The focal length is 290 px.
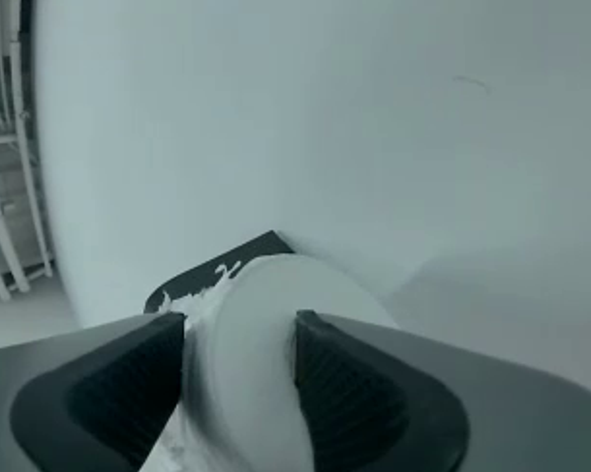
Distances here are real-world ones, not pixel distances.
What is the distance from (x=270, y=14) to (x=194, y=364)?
17.7cm

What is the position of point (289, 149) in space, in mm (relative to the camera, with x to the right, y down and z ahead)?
(-3, -50, 165)

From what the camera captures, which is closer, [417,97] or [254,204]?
[417,97]

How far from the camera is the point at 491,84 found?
0.310 feet

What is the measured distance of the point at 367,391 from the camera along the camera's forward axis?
81 mm

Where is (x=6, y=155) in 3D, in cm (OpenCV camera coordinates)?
(-163.8, -37.5, 113.7)

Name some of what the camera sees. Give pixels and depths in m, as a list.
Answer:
- new roll [268, 380]: 0.113 m

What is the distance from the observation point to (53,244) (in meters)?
1.571

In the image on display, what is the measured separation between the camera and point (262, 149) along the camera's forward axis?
17.8 cm

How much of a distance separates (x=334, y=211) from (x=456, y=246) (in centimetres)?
6.4

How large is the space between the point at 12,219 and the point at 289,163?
226.1cm

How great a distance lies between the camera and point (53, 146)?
713 millimetres

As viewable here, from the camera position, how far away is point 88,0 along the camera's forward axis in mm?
272

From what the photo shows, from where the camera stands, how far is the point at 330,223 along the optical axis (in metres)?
0.168

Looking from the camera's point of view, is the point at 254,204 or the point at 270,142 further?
the point at 254,204

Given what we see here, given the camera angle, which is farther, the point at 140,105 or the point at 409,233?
the point at 140,105

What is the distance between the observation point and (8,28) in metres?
0.625
